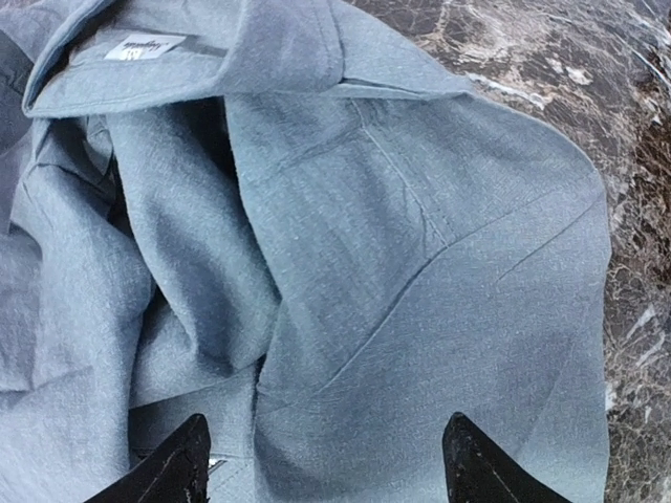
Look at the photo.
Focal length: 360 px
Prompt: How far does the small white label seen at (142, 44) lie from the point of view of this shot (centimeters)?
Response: 12.6 cm

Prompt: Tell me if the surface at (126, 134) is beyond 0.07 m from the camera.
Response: Yes

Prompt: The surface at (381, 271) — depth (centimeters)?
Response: 13.6 cm

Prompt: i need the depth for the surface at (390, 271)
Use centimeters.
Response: 13.7 cm

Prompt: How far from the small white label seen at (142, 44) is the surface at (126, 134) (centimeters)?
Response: 5.0 cm

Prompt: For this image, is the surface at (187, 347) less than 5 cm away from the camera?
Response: No

